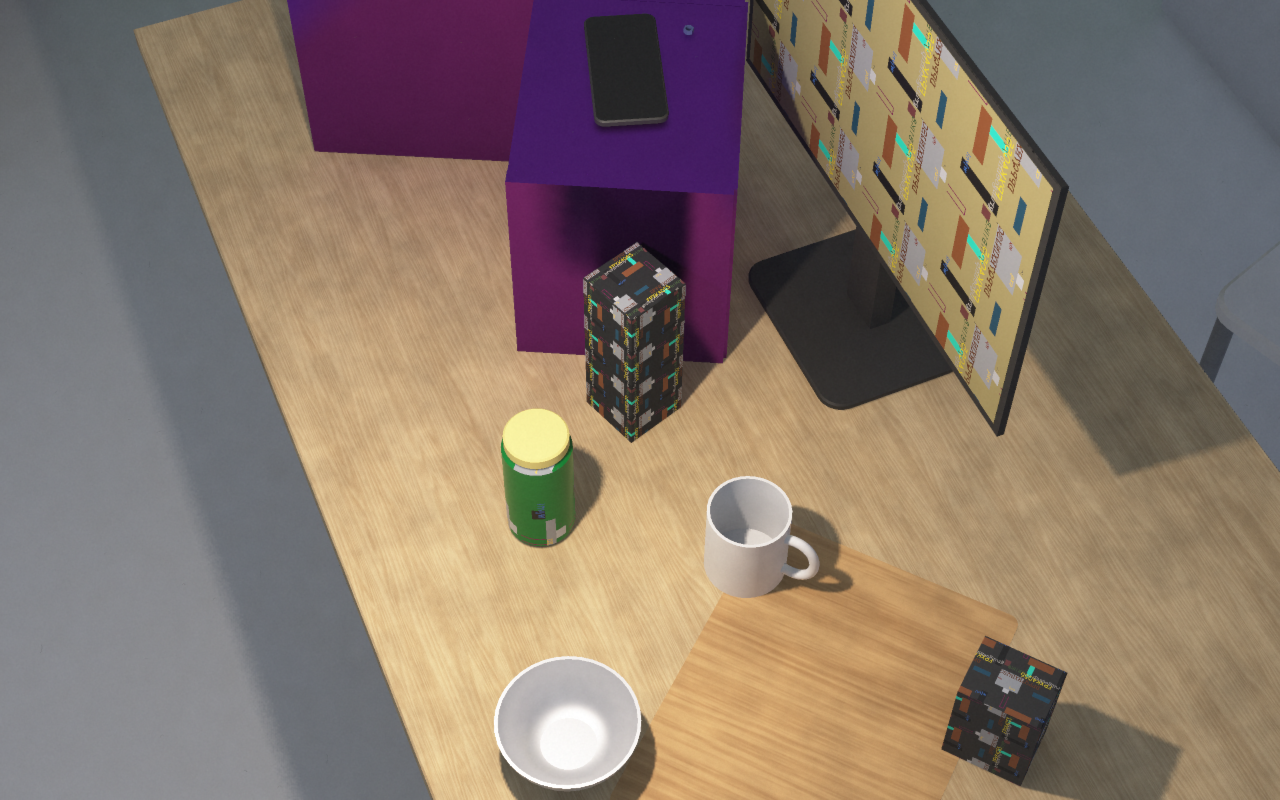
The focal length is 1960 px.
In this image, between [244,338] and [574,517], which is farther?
[244,338]

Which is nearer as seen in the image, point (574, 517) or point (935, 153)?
point (935, 153)

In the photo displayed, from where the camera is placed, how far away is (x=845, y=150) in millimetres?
2011

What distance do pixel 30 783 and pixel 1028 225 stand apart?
1.706 m

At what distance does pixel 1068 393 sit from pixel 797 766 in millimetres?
537

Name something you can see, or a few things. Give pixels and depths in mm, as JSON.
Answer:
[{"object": "jar", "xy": [538, 477], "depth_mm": 1874}]

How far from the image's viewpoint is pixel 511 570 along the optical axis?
1961 mm

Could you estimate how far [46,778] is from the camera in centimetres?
271.7

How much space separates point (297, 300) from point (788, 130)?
24.23 inches

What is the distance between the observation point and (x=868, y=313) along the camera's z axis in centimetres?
212.4

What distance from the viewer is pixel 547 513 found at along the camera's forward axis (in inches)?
75.82

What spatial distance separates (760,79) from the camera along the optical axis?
217.5 centimetres

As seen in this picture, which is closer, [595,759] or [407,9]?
[595,759]

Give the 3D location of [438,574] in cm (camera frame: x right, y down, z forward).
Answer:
(-20.1, 17.4, 195.7)

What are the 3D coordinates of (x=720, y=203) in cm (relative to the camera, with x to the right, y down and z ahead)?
(7.9, -19.2, 191.6)

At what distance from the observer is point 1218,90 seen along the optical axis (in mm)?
3540

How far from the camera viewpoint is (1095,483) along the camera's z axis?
2028mm

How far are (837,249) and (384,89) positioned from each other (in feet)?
1.777
